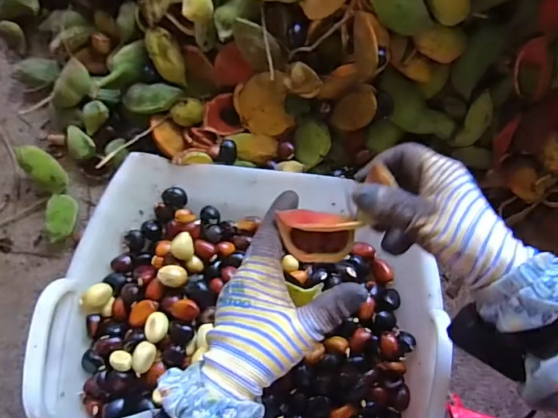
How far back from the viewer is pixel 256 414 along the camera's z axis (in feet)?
0.966

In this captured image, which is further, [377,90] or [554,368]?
[377,90]

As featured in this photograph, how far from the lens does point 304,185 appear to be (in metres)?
0.527

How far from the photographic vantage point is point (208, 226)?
0.519 meters

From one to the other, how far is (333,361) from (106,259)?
0.282 metres

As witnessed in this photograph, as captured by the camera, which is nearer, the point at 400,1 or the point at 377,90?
the point at 400,1

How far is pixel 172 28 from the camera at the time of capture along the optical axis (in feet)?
1.912

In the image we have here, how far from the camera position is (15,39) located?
0.682 m

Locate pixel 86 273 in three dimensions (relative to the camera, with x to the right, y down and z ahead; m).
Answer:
(-0.208, 0.074, 0.492)

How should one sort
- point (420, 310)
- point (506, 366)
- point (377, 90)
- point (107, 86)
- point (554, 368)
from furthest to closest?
point (107, 86) → point (377, 90) → point (420, 310) → point (506, 366) → point (554, 368)

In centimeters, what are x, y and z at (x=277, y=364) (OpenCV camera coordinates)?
(0.0, 10.9, 28.7)

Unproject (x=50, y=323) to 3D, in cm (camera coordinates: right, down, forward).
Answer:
(-22.3, 11.7, 44.3)

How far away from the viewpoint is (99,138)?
0.651 meters

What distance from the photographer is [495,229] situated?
0.285m

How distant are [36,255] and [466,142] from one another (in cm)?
61.3

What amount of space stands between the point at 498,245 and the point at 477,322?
78 millimetres

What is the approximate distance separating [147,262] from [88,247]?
62 millimetres

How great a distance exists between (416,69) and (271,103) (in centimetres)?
19.5

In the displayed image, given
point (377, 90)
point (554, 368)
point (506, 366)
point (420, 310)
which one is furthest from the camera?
point (377, 90)

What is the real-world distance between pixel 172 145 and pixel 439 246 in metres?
0.421

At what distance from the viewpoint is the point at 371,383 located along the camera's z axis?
452mm

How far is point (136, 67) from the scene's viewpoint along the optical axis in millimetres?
605

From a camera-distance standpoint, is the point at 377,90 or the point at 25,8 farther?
the point at 25,8
